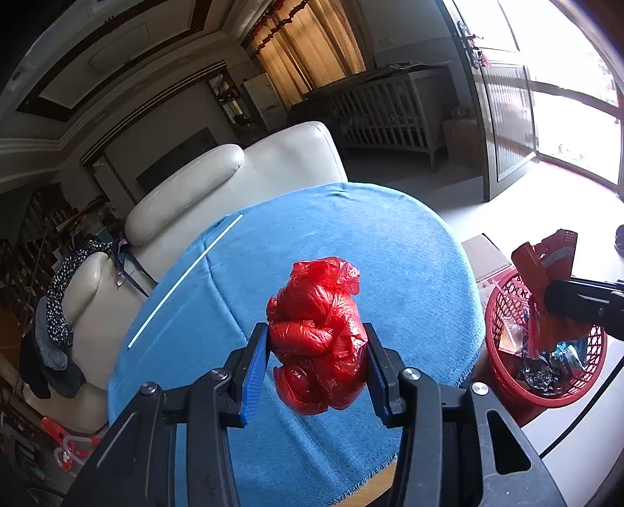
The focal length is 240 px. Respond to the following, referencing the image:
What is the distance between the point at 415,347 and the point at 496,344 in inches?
7.24

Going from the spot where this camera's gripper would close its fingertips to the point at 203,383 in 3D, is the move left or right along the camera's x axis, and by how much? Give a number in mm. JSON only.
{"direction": "left", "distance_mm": 37}

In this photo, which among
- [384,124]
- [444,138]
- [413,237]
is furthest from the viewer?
[384,124]

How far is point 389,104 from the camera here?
1562mm

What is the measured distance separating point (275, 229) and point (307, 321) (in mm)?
519

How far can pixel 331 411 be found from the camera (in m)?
0.234

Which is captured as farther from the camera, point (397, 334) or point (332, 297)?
point (397, 334)

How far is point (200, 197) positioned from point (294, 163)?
371 millimetres

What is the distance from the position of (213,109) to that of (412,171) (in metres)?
4.024

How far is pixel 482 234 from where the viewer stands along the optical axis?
1.706 feet

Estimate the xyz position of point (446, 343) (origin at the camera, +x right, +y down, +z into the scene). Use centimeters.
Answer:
(15.5, 8.7, 23.4)

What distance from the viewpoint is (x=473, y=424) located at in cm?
5.0

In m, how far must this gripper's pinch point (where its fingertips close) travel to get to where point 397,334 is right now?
0.183

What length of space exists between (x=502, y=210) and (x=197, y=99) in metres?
5.014

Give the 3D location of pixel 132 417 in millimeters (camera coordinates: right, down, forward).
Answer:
(-58, 48, 49)

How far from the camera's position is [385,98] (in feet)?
5.061

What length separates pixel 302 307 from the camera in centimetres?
11.1

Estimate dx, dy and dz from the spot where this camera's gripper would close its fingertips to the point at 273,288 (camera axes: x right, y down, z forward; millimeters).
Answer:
(-68, 3, 305)

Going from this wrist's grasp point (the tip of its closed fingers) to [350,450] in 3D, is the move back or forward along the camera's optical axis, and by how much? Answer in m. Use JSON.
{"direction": "forward", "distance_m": 0.062}

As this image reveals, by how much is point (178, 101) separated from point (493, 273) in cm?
517.4

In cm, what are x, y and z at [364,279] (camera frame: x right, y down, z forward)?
(8.2, 1.8, 36.2)

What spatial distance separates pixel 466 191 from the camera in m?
1.350

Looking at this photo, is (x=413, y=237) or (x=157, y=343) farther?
(x=157, y=343)

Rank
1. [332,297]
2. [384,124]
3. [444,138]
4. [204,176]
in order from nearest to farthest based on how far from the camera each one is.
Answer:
[332,297] < [204,176] < [444,138] < [384,124]

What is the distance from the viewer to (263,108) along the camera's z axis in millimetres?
3763

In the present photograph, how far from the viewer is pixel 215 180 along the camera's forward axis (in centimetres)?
74.7

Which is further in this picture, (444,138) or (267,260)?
(444,138)
